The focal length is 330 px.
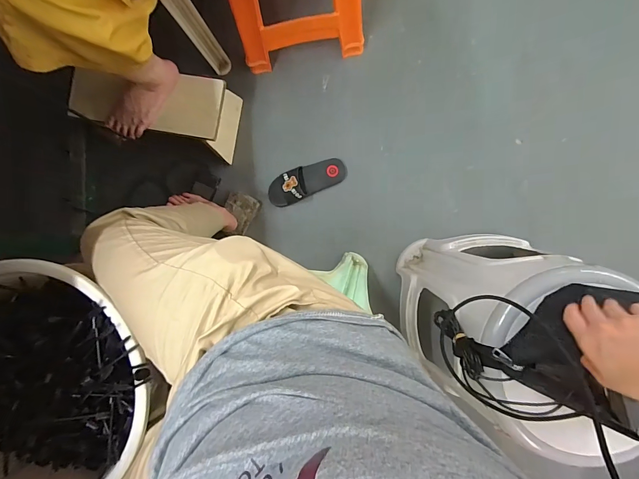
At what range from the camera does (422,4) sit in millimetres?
994

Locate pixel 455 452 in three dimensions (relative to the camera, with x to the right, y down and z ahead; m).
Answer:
(0.067, 0.105, 0.165)

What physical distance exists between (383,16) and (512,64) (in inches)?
15.66

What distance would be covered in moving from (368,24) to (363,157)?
1.336 ft

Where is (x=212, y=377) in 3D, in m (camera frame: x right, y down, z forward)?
(-0.102, 0.131, 0.317)

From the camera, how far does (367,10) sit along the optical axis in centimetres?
100.7

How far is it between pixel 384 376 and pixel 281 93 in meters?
0.925

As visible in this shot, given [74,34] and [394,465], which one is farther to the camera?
[74,34]

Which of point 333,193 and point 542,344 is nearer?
point 542,344

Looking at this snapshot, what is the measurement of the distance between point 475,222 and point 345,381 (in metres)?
0.836

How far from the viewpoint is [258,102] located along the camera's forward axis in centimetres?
100.6

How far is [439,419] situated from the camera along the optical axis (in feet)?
0.800

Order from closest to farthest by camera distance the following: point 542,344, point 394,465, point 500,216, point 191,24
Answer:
point 394,465, point 542,344, point 191,24, point 500,216

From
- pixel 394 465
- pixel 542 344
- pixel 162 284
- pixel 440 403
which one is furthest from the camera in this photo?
pixel 542 344

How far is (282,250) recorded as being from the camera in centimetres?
97.1

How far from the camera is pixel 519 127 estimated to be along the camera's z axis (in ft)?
3.128

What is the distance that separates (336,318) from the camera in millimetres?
343

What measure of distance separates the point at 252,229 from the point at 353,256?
304 millimetres

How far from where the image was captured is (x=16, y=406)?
44.0 cm

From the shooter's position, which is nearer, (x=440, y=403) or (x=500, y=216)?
(x=440, y=403)

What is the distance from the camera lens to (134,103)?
0.781 m

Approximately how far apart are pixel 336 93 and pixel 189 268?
0.775 metres

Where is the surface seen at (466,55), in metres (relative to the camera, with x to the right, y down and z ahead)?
(0.426, -0.535, 0.968)
